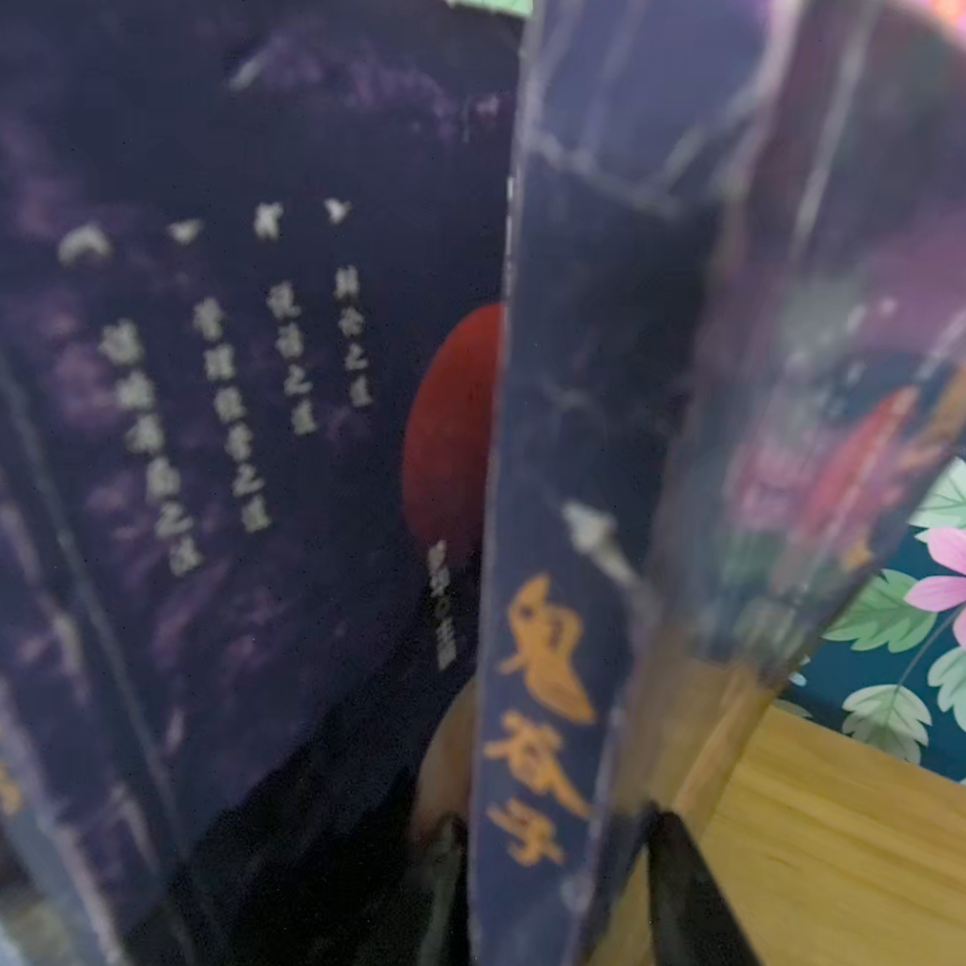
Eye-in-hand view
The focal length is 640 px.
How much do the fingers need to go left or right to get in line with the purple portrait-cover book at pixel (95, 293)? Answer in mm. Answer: Estimate: 35 millimetres left.
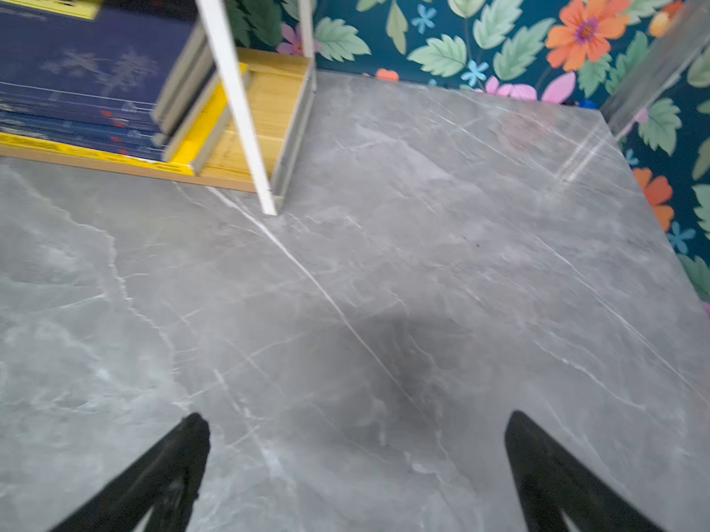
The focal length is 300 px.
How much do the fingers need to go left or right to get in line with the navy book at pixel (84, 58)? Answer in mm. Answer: Estimate: 206 millimetres left.
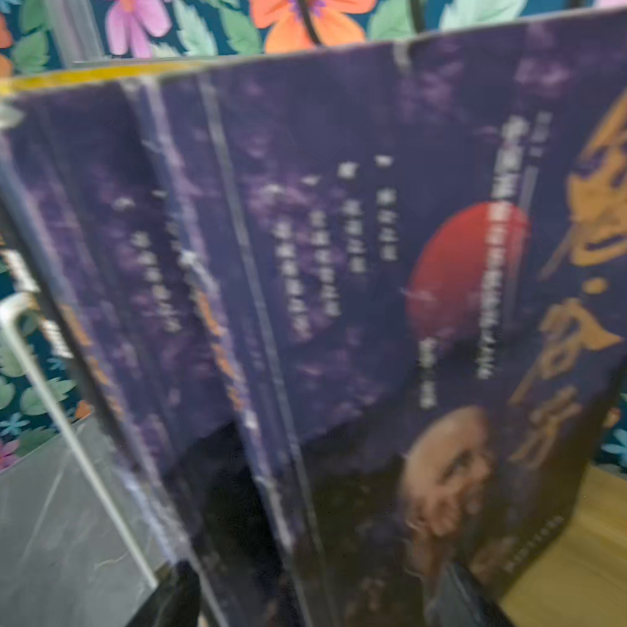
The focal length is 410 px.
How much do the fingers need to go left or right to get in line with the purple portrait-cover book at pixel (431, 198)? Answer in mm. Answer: Estimate: 28 millimetres right.
